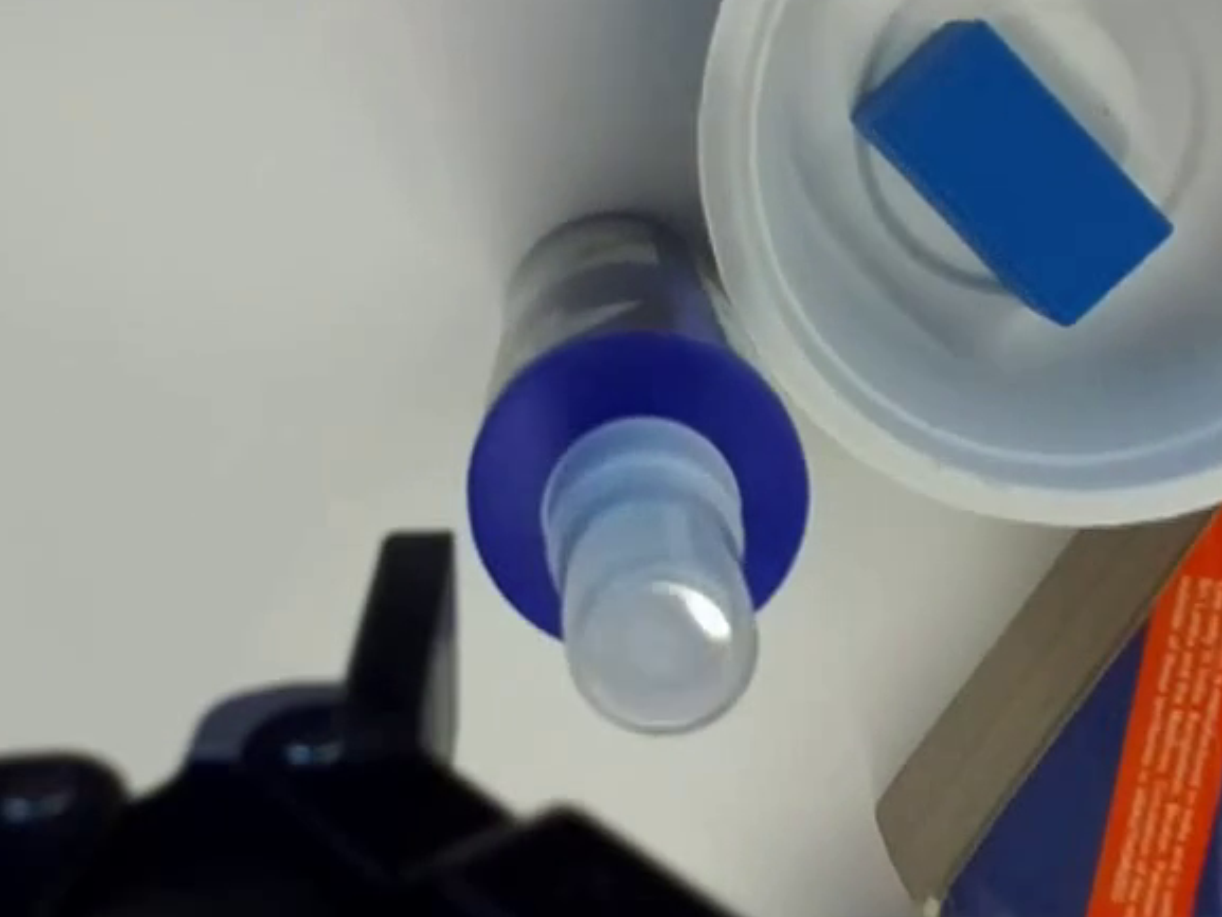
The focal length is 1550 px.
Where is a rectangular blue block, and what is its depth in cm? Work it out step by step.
Pixel: (966, 126)
Endpoints: (907, 60), (1115, 283)
Apparent size = √((1115 - 907)² + (283 - 60)²) = 305 px
Real size ≈ 6.6 cm
Depth = focal length × real size / apparent size = 1550 × 6.6 / 305 = 33.5 cm
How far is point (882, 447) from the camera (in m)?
0.321
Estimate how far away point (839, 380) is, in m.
0.323
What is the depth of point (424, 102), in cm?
36.2
